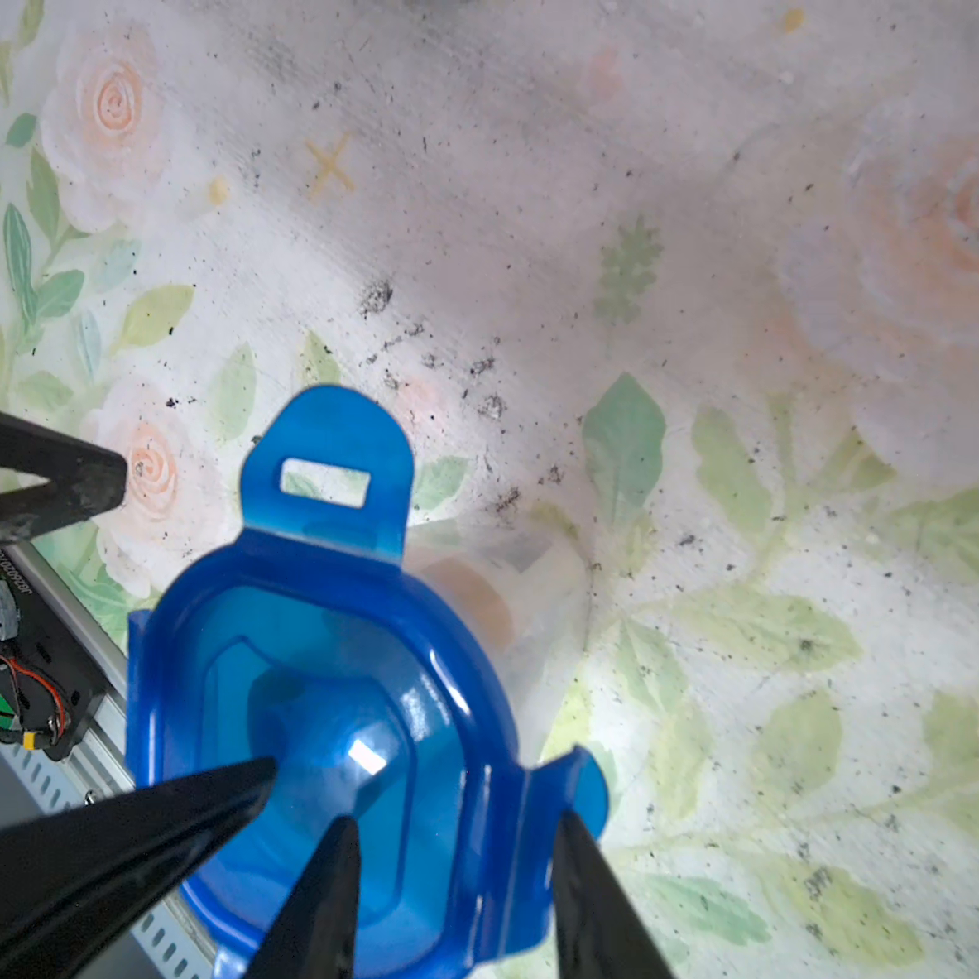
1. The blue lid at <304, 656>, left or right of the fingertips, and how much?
Left 1.2 in.
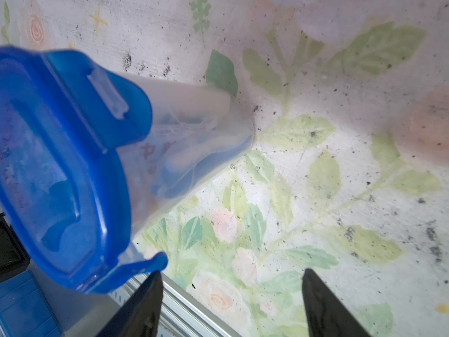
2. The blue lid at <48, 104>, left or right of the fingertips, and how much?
Left 2.5 in.
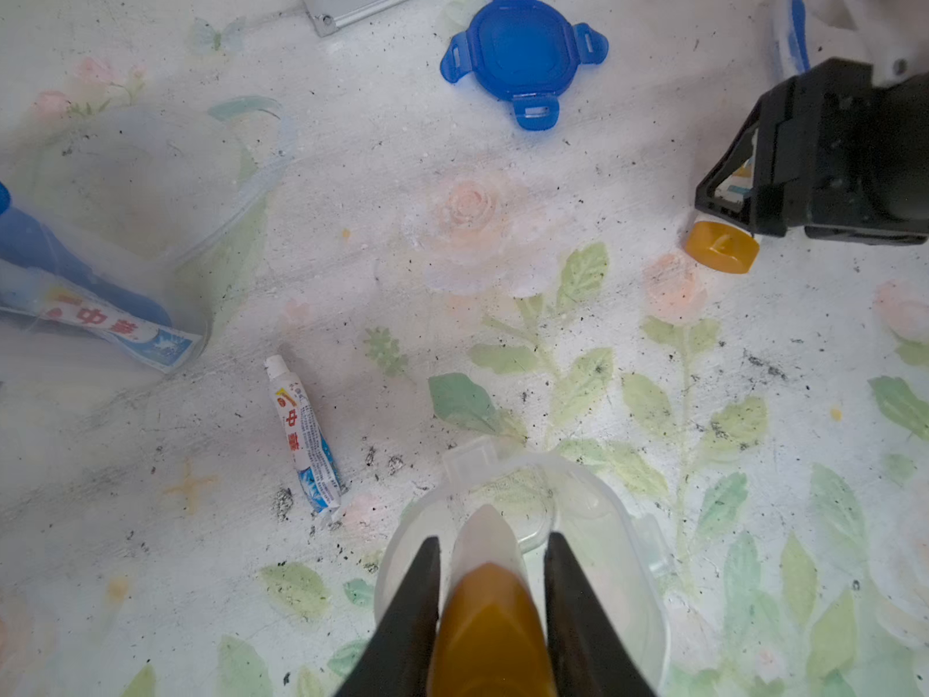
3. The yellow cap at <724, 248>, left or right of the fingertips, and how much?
Right 5.9 in.
